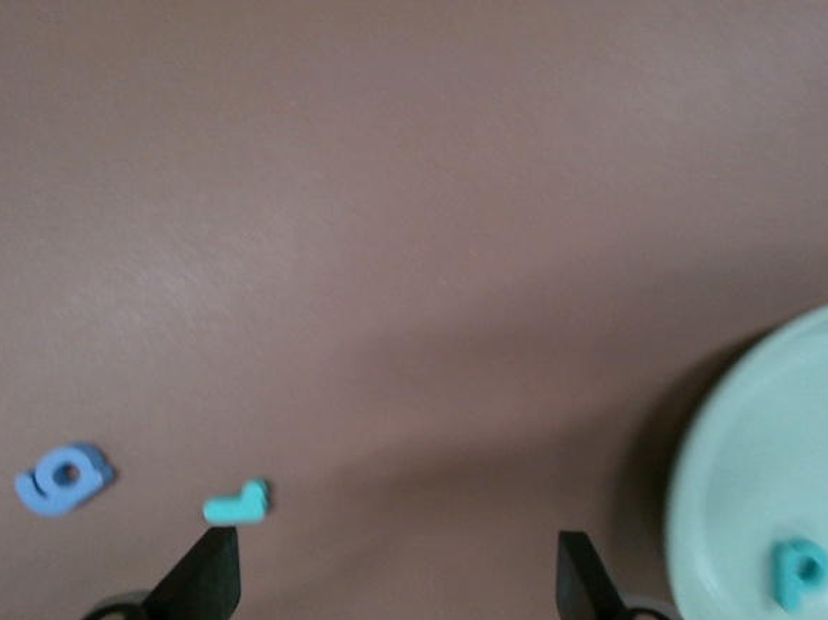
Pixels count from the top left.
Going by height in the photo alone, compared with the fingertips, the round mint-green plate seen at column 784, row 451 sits higher.
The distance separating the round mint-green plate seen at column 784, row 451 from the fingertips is 19.4 centimeters.
